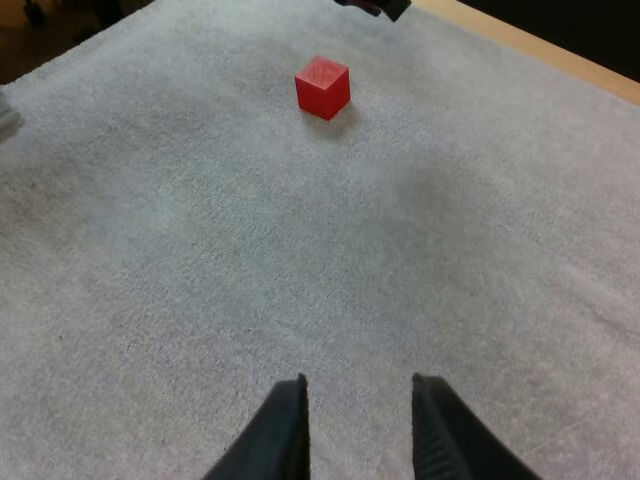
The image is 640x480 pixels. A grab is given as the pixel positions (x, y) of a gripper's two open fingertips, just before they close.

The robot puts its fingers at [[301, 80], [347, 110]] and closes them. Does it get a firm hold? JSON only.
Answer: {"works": true}

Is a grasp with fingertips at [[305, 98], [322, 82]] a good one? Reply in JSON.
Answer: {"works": false, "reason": "too_narrow"}

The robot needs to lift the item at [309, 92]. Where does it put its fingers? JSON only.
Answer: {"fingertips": [[292, 91], [336, 117]]}

